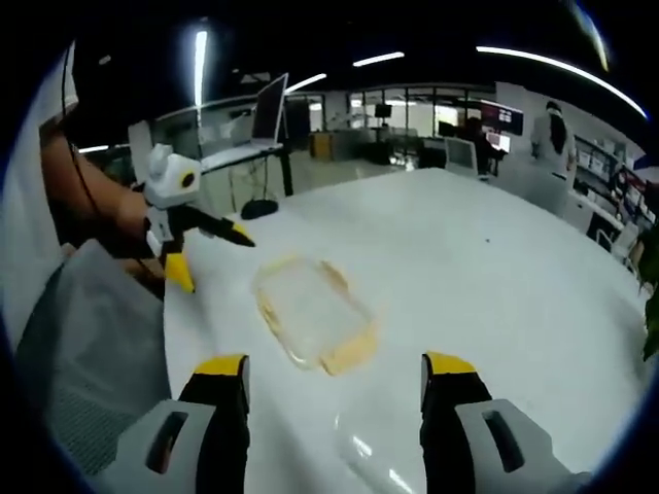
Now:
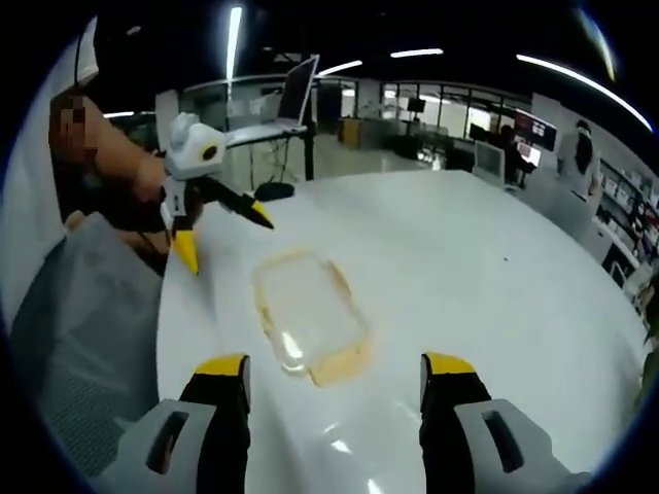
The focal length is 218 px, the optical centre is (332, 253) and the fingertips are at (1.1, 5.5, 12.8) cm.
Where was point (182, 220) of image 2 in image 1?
[171, 244]
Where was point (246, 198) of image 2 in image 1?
[225, 221]
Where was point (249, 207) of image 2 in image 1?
[230, 229]
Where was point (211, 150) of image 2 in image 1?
[189, 178]
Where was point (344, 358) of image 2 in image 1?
[354, 346]
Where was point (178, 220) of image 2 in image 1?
[167, 245]
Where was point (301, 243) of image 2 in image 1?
[293, 251]
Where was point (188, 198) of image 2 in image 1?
[173, 224]
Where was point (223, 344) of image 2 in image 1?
[223, 351]
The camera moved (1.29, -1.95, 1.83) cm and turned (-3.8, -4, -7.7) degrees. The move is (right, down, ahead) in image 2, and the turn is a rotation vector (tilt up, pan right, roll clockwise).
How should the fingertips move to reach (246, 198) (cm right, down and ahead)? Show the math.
Match in image 1: (225, 221)
Lens distortion: small
Without the rotation = (225, 221) rotated by (3.8, 4, 7.7) degrees = (248, 194)
Parallax in y = 194 - 198 = -4 px, too small to triangulate
Depth by eye ≈ 29.5 cm
Right of the camera ≈ -12.6 cm
Down from the camera ≈ -8.1 cm
From the fingertips = (right, down, depth) - fingertips = (-12.6, -8.1, 29.5) - (1.1, 5.5, 12.8) = (-13.7, -13.6, 16.7) cm
If I closed now, would that point be between the fingertips? no
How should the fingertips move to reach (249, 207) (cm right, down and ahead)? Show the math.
Match in image 1: (230, 229)
Lens distortion: small
Without the rotation = (230, 229) rotated by (3.8, 4, 7.7) degrees = (252, 203)
Parallax in y = 203 - 207 = -4 px, too small to triangulate
Depth by eye ≈ 29.4 cm
Right of the camera ≈ -12.0 cm
Down from the camera ≈ -6.6 cm
From the fingertips = (right, down, depth) - fingertips = (-12.0, -6.6, 29.4) - (1.1, 5.5, 12.8) = (-13.1, -12.1, 16.6) cm
If I closed now, would that point be between the fingertips? no
